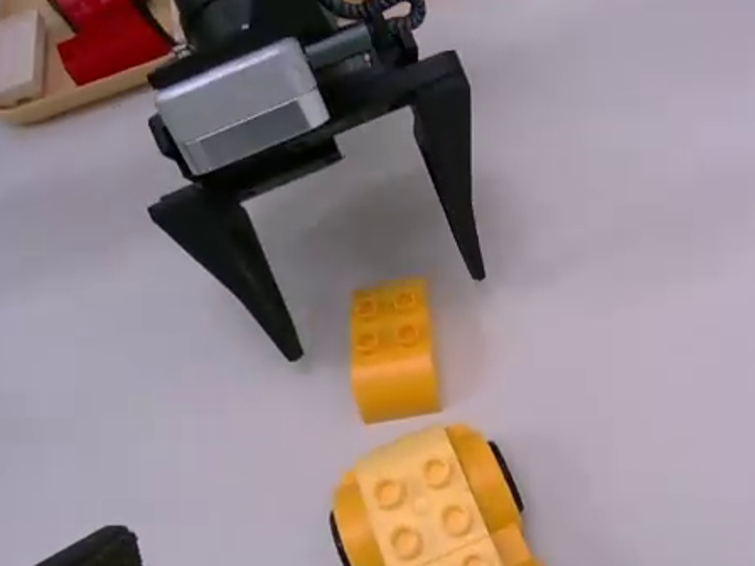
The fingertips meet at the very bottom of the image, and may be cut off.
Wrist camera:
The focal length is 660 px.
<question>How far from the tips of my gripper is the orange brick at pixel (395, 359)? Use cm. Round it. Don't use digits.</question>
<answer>Sixteen centimetres.</answer>
